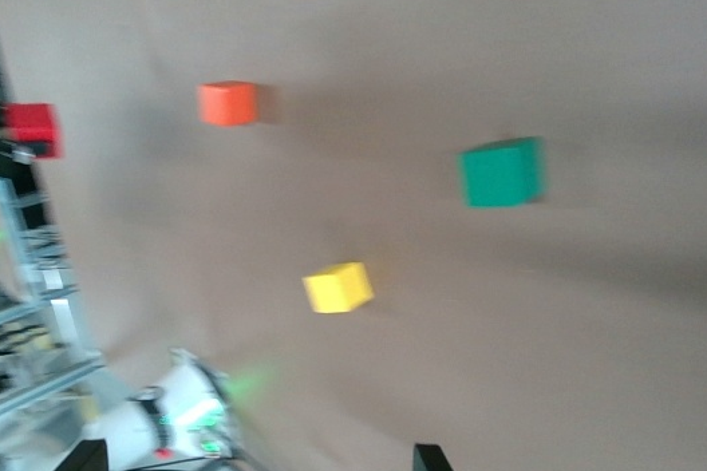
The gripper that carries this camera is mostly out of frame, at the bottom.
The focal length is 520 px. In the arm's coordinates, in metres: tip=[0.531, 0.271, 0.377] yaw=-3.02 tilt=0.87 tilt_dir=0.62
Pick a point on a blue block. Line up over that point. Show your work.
Blue block: at (502, 175)
Spot straight below the gripper: (637, 178)
Offset right in the picture ≈ -0.085 m
Offset up in the picture ≈ -0.006 m
Picture right, in the arm's axes = (cos(yaw), sin(yaw)) = (cos(-3.02), sin(-3.02)) = (-0.993, -0.121)
Picture up, in the arm's axes = (-sin(yaw), cos(yaw)) = (0.121, -0.993)
Move = offset right × picture right + offset up × picture up = -0.085 × (-0.993, -0.121) + (-0.006) × (0.121, -0.993) = (0.084, 0.016) m
Target = tip + move = (0.531, 0.271) + (0.084, 0.016) = (0.615, 0.287) m
Length of the move = √(0.084² + 0.016²) = 0.086 m
Lined up before moving (within 0.02 m)? 0.086 ≥ 0.02, so no
